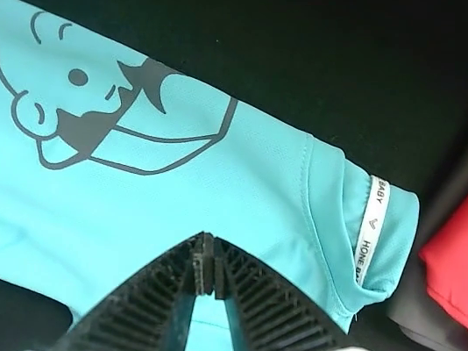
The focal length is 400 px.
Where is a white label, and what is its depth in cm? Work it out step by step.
Pixel: (371, 232)
Edge pixels: (359, 284), (381, 180)
Size in pixels = sqrt((381 - 359)**2 + (284 - 180)**2) = 106 px
Actual size ~ 6.0 cm
Depth = focal length * actual size / size in pixels = 400 * 6.0 / 106 = 22.6 cm
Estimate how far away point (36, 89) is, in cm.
22.2
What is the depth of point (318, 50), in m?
0.24
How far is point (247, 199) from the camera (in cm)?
23.1
